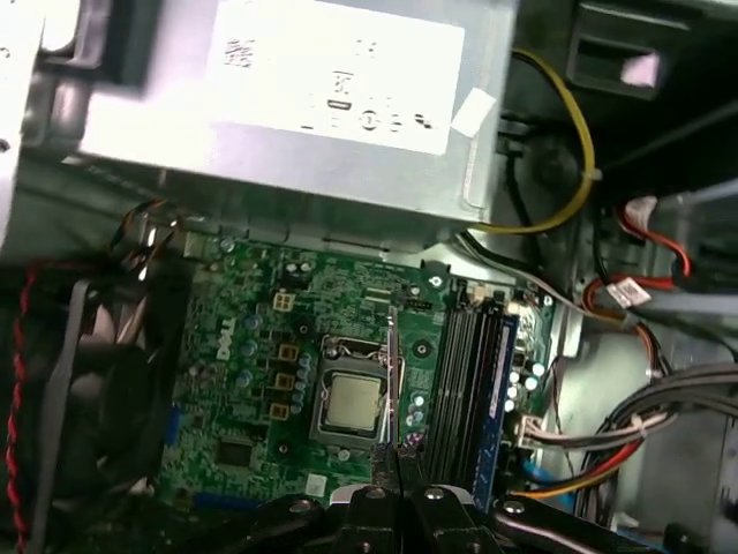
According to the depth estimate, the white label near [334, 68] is 15 centimeters from the camera.
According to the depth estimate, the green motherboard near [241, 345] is 28 centimeters from the camera.
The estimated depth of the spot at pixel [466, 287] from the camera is 28 centimeters.
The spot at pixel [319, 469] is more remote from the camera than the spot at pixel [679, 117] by 6 centimeters.
